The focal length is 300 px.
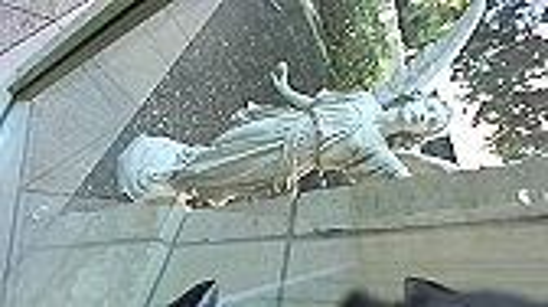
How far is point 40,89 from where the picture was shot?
3.840ft

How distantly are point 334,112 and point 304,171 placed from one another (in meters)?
0.23

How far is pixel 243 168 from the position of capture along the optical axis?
42.14 inches

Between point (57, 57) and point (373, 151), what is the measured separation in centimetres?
115.2

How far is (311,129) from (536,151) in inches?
29.49

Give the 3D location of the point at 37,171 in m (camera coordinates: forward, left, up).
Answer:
(1.081, 0.866, -0.067)

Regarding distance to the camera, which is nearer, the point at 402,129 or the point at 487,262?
the point at 487,262

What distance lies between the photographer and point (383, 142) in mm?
994

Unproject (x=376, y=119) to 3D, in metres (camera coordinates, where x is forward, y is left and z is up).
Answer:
(1.034, -0.363, 0.120)

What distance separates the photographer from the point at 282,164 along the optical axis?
1.05 m

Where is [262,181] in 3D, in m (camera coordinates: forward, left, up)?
(1.069, 0.039, -0.101)

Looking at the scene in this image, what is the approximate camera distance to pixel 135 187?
106.7 cm

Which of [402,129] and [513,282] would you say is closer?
[513,282]

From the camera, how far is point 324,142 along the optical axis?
3.319 feet

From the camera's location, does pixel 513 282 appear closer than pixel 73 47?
Yes

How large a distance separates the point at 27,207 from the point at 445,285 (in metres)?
1.30

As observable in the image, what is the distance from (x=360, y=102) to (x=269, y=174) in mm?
420

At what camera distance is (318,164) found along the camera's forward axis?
1040mm

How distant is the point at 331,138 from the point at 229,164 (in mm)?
373

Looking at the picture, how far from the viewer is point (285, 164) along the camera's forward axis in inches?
41.22

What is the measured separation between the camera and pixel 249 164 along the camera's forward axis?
41.79 inches
